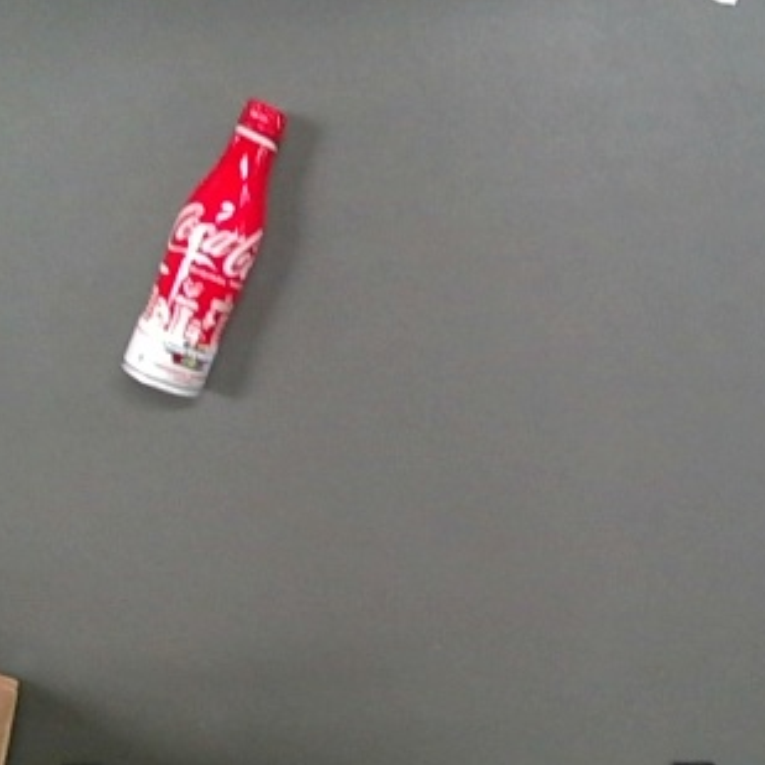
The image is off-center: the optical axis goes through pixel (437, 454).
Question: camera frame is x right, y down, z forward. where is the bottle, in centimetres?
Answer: (-13.6, -13.0, 58.1)

